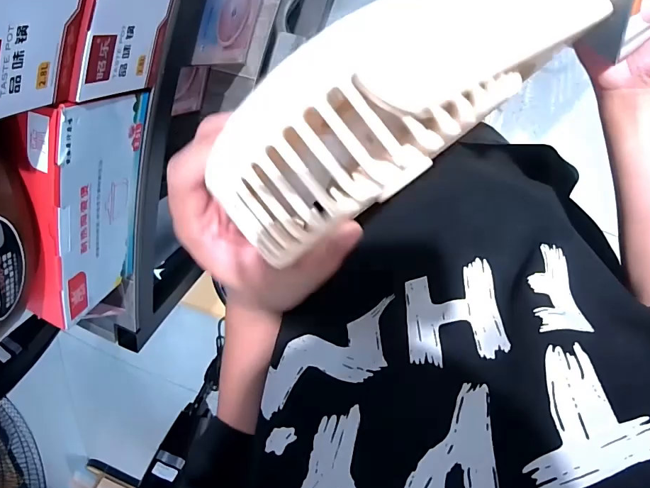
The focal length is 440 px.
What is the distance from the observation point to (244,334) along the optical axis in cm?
29.7

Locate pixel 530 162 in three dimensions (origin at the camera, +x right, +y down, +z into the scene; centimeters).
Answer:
(22.8, -9.3, 44.7)

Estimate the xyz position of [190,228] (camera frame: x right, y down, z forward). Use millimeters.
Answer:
(-70, -8, 217)

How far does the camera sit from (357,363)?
25.7cm

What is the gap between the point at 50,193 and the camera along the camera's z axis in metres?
0.341

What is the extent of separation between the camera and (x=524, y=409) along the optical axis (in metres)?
0.185

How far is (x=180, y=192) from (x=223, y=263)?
0.049m

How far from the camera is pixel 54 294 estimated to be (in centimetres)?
38.2

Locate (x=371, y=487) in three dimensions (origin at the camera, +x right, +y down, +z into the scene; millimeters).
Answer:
(17, 114, 182)

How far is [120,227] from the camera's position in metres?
0.467

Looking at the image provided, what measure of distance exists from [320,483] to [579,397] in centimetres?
13.5

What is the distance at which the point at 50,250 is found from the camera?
14.37 inches

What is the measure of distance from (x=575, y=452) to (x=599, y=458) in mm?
12

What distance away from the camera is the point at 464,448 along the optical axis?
0.187 m

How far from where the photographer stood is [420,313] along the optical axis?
0.269 metres
